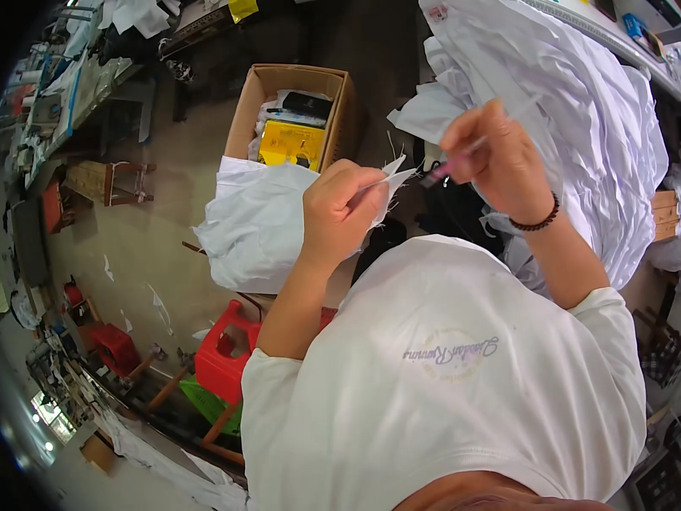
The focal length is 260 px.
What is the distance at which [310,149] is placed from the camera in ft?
2.166

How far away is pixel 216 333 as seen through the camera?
4.434ft

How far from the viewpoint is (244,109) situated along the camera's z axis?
0.628 meters

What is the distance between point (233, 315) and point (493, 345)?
1.471m

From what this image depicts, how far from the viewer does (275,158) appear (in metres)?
0.685

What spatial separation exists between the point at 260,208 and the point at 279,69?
394mm

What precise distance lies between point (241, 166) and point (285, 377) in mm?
591

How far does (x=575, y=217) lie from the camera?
1.105 feet

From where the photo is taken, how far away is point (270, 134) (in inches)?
26.28

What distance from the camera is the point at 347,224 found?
0.755 ft

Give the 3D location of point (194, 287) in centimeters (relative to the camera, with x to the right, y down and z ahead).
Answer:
(-116.5, 24.8, 183.3)

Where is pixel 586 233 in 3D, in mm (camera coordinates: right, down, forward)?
(494, -45, 354)

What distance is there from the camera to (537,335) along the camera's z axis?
0.158 metres

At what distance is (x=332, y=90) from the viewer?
0.586m

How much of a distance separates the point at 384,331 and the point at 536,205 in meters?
0.165

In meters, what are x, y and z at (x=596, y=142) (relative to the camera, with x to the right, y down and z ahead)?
(0.402, -0.184, 0.235)
